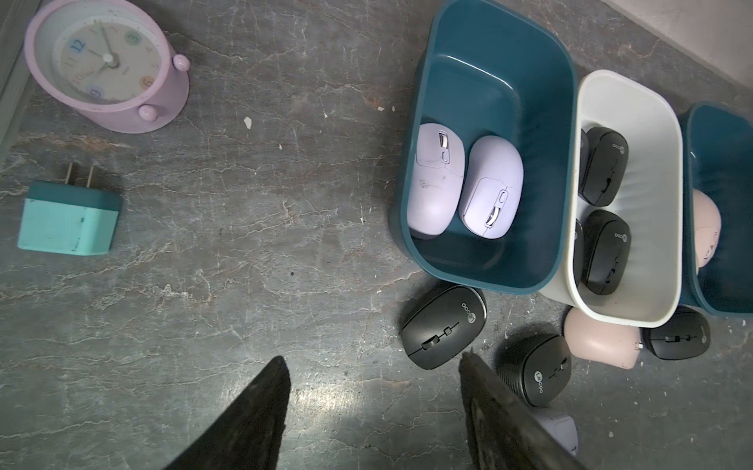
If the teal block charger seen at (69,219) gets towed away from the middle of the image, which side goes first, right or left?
left
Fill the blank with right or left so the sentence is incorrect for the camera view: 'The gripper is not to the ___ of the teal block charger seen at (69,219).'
right
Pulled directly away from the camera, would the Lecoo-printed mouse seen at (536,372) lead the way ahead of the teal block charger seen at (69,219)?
yes
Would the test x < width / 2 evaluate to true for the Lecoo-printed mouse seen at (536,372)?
no
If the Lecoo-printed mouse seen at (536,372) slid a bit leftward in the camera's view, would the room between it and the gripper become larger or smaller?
smaller
